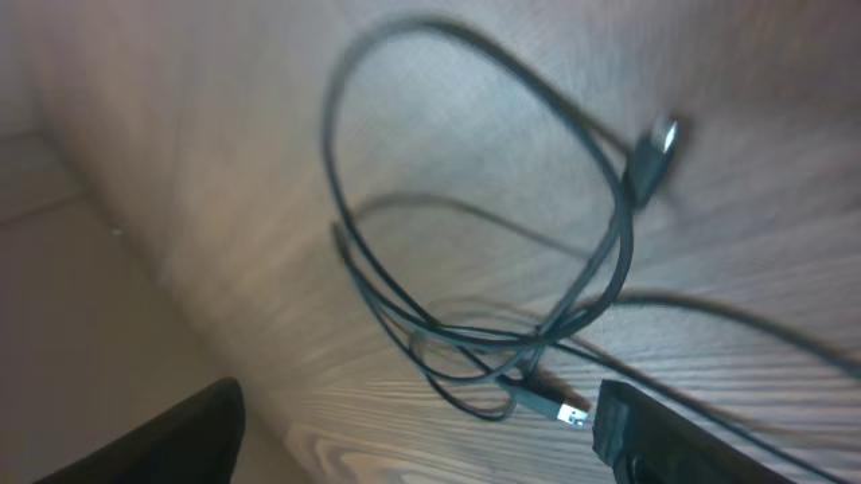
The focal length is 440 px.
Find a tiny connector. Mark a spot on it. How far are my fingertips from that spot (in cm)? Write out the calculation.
Where the fingertips would meet: pixel (425, 401), depth: about 9.5 cm
Tiny connector: pixel (650, 160), depth: about 14.2 cm
Ahead = object depth - fingertip depth = 14.2 - 9.5 = 4.7 cm
Right of the fingertips: about 7.4 cm
Down from the fingertips: about -6.1 cm
Straight-line distance = sqrt(ahead^2 + right^2 + down^2) = sqrt(4.7^2 + 7.4^2 + (-6.1)^2) = 10.7 cm
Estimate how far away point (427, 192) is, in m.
0.214
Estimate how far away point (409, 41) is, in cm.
17.6
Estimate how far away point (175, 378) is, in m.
0.631
